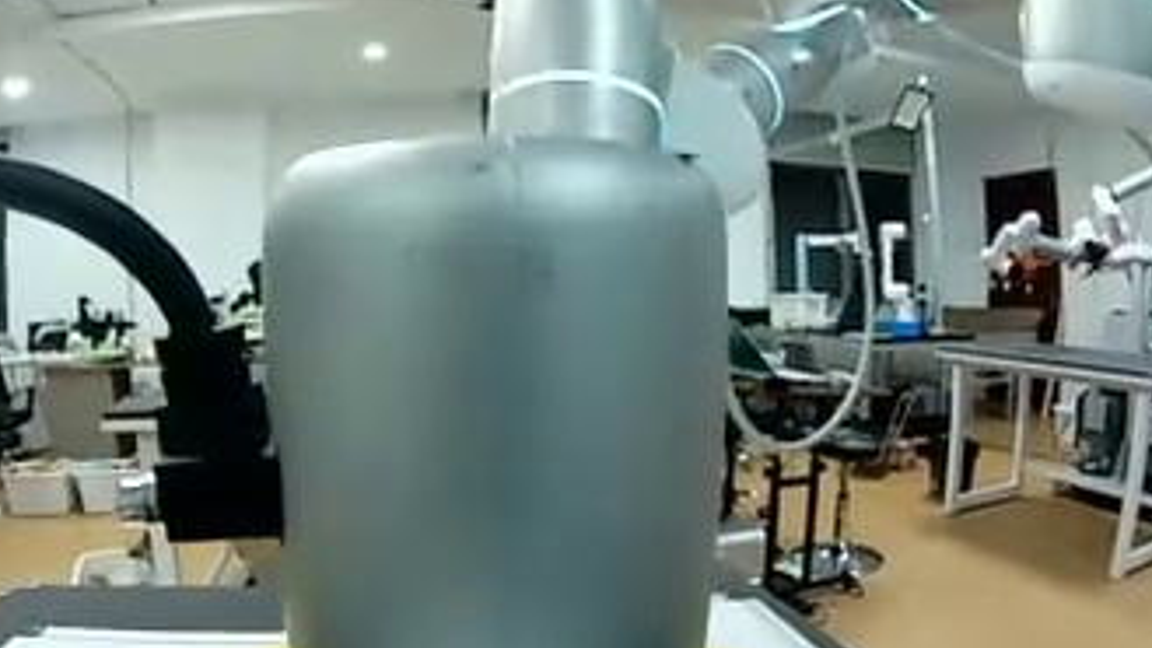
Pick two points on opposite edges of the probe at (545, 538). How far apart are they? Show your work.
Real span: about 5.0 cm
Edge pixels: (289, 545), (716, 534)
Span in pixels = sqrt((716 - 289)^2 + (545 - 534)^2) = 427 px
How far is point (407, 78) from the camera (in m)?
4.777
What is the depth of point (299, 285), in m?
0.077
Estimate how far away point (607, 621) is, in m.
0.076
